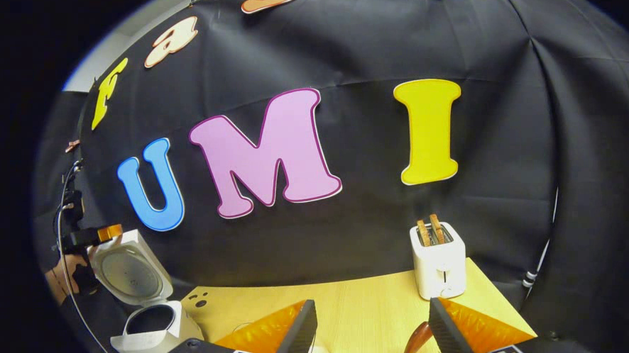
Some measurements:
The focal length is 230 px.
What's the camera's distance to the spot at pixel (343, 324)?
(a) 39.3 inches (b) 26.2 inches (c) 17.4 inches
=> c
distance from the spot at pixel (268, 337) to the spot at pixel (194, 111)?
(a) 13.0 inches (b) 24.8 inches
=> b
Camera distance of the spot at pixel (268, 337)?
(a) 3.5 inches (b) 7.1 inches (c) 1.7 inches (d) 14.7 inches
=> a
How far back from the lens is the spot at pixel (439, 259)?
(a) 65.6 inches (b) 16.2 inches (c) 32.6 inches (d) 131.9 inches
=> b
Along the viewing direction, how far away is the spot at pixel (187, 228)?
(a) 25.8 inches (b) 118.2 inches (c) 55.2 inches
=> a
